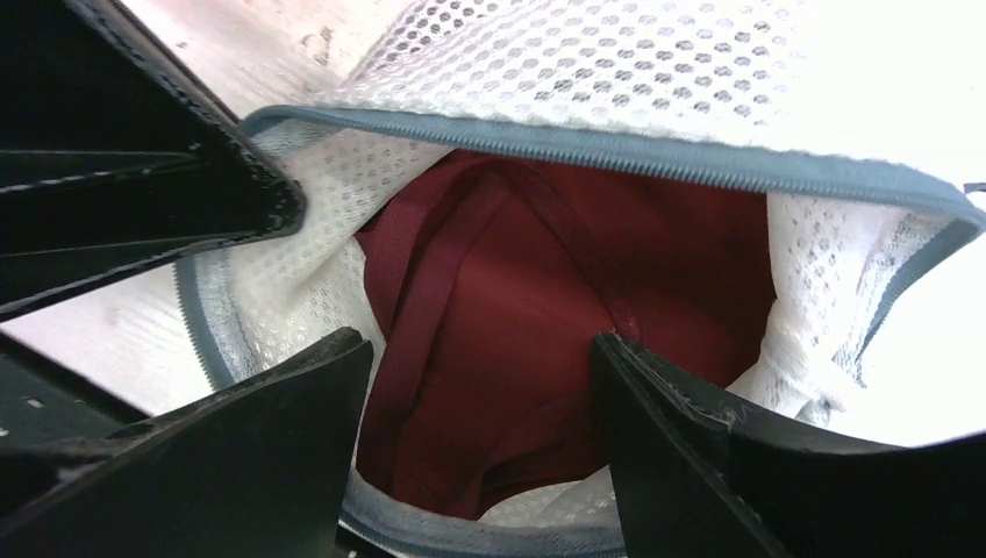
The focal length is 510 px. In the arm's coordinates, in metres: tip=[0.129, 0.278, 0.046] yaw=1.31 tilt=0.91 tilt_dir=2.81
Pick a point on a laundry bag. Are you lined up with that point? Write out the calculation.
Laundry bag: pixel (651, 171)
Where the gripper would land, going straight down: (479, 340)
Offset right in the image ≈ 0.026 m
Offset up in the image ≈ 0.035 m
Image right, in the arm's axes = (cos(yaw), sin(yaw)) = (cos(1.31), sin(1.31)) = (0.258, 0.966)
Image up, in the arm's axes = (-sin(yaw), cos(yaw)) = (-0.966, 0.258)
Move = offset right × image right + offset up × image up = 0.026 × (0.258, 0.966) + 0.035 × (-0.966, 0.258) = (-0.027, 0.034) m
Target = tip + move = (0.129, 0.278) + (-0.027, 0.034) = (0.102, 0.312) m
Distance to move = √((-0.027)² + 0.034²) = 0.043 m
Lined up (within 0.02 m)? 0.043 ≥ 0.02, so no
